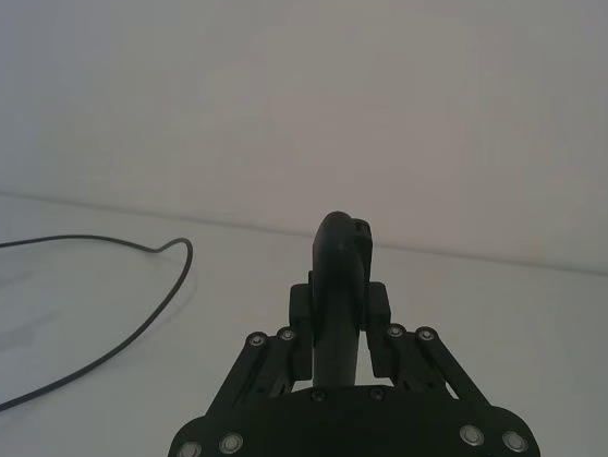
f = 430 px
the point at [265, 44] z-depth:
44 cm
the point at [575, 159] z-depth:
40 cm
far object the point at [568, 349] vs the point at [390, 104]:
the point at [390, 104]
